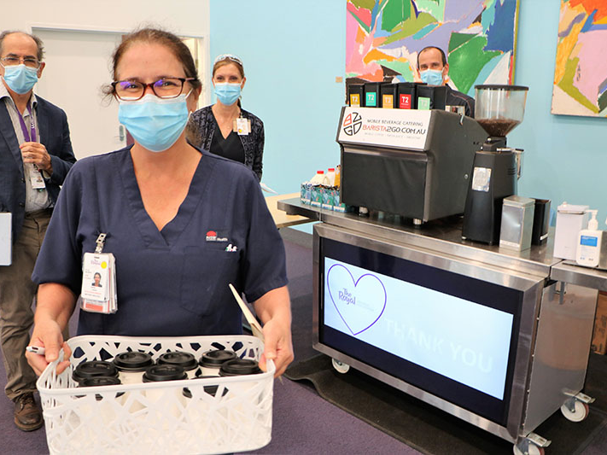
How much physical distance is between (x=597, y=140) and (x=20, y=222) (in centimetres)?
323

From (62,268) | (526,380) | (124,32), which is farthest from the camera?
(124,32)

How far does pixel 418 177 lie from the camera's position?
2.25 metres

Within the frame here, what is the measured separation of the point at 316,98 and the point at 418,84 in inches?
124

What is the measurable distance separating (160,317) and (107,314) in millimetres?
130

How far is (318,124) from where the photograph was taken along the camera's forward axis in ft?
17.5

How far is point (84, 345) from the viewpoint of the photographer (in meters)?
1.17

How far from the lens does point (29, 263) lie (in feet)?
8.05

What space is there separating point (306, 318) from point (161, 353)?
2.49 m

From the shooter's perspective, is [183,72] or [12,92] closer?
[183,72]

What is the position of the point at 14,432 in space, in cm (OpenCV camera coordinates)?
(-127, 90, 241)

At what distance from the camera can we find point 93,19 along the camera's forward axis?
19.5 feet

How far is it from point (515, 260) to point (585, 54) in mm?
1950

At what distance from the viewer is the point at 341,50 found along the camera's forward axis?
16.3 ft

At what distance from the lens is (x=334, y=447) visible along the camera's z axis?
7.53 ft

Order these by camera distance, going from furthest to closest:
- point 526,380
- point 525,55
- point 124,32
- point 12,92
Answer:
point 124,32 → point 525,55 → point 12,92 → point 526,380

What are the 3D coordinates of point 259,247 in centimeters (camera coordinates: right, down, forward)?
(-10, 5, 129)

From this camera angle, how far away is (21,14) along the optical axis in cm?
548

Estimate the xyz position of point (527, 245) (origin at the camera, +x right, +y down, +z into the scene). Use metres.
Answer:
(0.86, 0.07, 2.10)

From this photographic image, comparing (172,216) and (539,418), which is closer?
(172,216)

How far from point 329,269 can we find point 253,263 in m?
1.46

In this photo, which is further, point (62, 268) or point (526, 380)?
point (526, 380)

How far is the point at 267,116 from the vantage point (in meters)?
6.03
